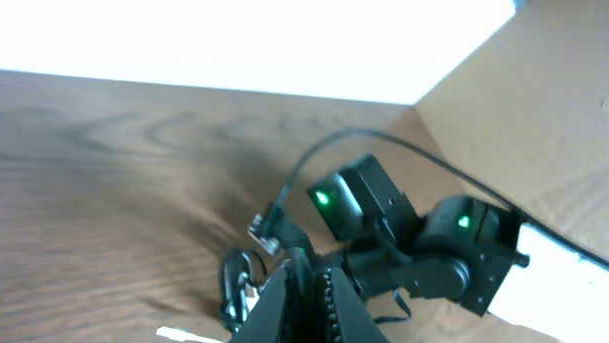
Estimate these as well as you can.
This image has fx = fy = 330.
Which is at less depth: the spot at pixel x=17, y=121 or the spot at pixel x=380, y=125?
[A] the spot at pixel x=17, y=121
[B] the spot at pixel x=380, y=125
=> A
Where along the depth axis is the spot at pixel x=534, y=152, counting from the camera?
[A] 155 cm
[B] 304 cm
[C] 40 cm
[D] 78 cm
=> D
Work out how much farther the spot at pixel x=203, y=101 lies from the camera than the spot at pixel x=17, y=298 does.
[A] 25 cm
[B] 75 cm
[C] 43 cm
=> A
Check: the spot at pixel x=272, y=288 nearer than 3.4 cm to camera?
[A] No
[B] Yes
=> A
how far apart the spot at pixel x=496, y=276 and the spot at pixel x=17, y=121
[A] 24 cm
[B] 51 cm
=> B
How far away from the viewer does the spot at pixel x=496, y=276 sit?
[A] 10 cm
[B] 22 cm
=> B
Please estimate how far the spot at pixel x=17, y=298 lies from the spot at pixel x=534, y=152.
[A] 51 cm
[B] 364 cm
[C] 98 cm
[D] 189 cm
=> C
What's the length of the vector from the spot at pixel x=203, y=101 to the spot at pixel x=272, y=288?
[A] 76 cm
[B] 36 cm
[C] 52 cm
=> C
